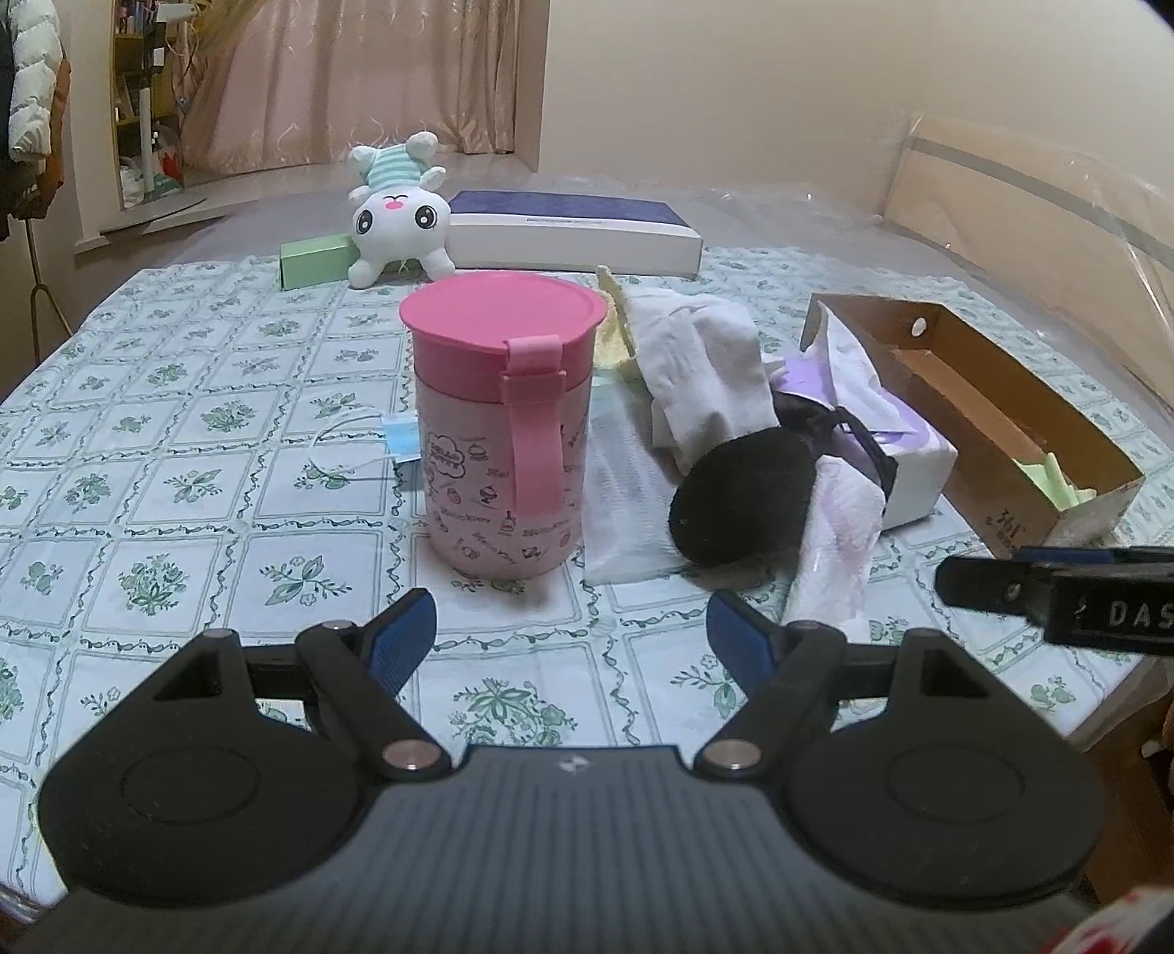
### Check the length of the pink cup. (Unit: centimetres) Tell me briefly.
Estimated 15.5 cm.

### the pink cup how wide
(Unit: centimetres) Tell me briefly.
That'd be about 7.7 cm.

### Say how far the blue-and-white box at <499, 230> is from the pink cup at <503, 346>. (Unit: centimetres) Tell me briefly.
approx 50.5 cm

### What's the camera depth reading for the blue-and-white box? (Unit: centimetres) Tell me briefly.
63.4 cm or so.

